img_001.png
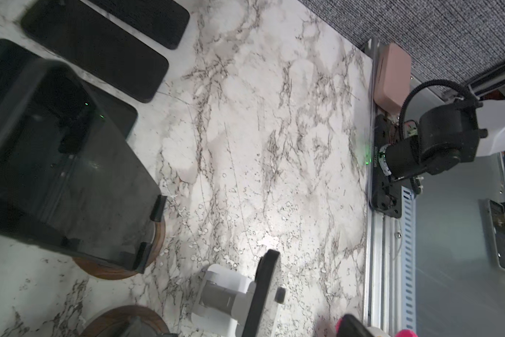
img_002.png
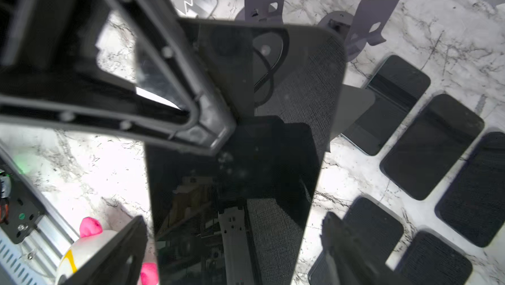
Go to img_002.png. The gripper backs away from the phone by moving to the left.
